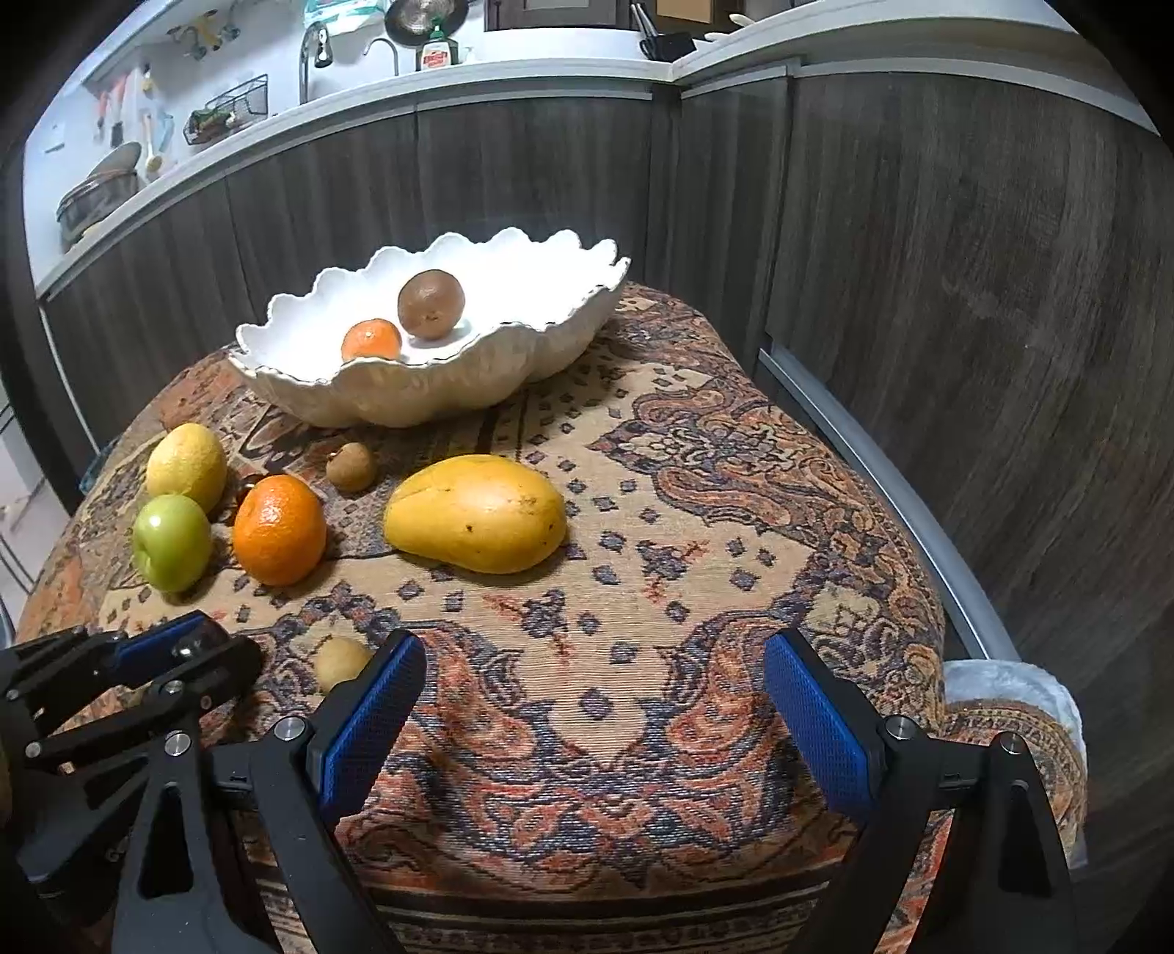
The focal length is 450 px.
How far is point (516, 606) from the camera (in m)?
0.161
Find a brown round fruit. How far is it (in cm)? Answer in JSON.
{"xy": [430, 303], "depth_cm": 29.1}
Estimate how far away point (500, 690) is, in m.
0.137
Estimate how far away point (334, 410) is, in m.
0.200
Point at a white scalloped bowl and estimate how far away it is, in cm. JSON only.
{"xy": [536, 299], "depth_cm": 34.4}
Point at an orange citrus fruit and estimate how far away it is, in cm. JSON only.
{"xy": [279, 531], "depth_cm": 14.5}
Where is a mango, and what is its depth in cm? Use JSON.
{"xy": [475, 511], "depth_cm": 15.3}
